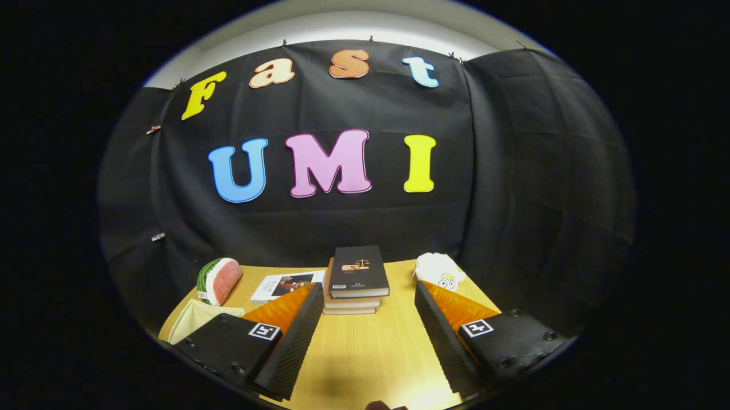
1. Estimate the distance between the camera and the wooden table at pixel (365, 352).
about 334 mm
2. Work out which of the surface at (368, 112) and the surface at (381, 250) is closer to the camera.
the surface at (368, 112)
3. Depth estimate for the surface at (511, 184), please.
about 745 mm
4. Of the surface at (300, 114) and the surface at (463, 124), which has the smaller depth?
the surface at (300, 114)
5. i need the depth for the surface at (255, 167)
about 707 mm
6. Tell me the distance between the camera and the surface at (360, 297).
about 462 mm
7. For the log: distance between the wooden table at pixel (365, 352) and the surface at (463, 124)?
about 1199 mm
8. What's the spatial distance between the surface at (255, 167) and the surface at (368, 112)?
about 586 mm
